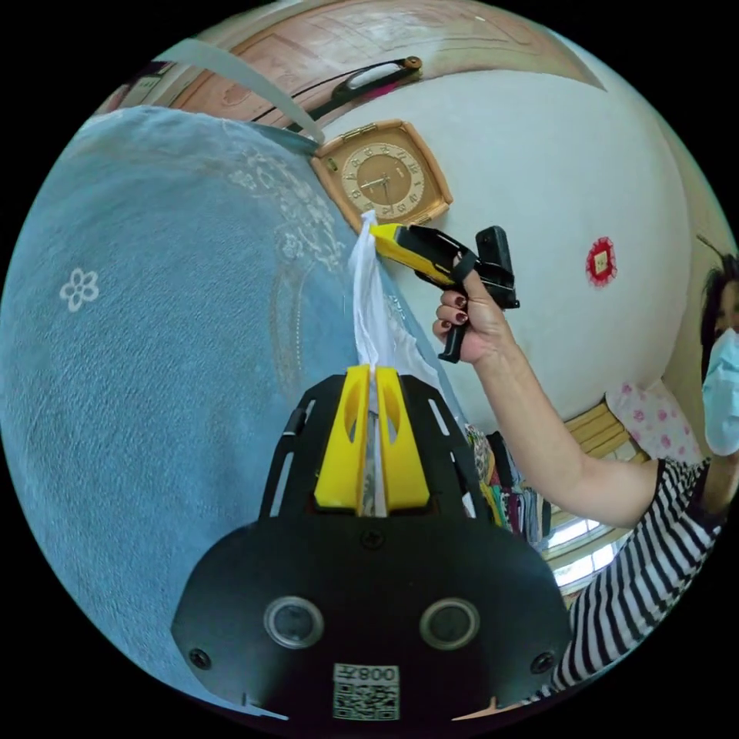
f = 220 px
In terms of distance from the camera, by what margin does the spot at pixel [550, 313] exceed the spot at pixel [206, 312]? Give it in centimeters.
about 86.3 centimetres

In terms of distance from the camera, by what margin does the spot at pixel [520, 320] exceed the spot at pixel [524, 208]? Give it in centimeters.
about 42.3 centimetres

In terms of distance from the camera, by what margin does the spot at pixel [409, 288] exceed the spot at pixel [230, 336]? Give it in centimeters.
about 83.9 centimetres

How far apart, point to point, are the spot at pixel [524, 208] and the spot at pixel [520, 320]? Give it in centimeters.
about 63.9 centimetres

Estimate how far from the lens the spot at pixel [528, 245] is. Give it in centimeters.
about 78.6 centimetres

